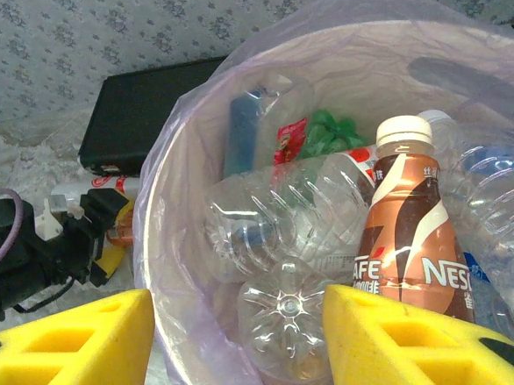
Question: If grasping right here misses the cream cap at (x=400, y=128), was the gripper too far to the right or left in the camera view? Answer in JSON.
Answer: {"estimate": "left"}

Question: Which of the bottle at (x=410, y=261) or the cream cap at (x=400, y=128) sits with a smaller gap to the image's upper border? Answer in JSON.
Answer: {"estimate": "the cream cap"}

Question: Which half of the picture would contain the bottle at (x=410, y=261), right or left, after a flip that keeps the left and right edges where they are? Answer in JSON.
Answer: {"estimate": "right"}

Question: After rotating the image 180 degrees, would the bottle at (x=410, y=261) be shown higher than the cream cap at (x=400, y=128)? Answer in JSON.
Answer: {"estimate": "yes"}

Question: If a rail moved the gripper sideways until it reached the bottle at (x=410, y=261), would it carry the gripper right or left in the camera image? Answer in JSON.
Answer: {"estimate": "right"}

